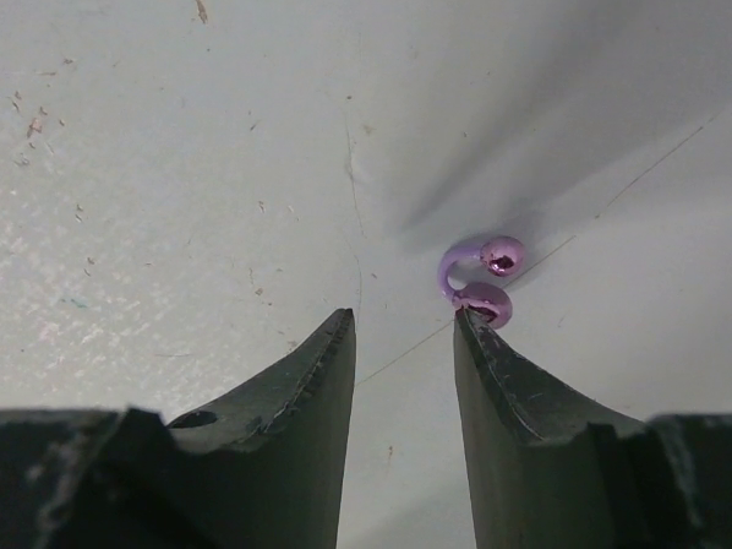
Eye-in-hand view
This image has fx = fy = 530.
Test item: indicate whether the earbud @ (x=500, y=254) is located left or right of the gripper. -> right
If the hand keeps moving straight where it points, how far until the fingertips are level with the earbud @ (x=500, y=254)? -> 2.4 cm
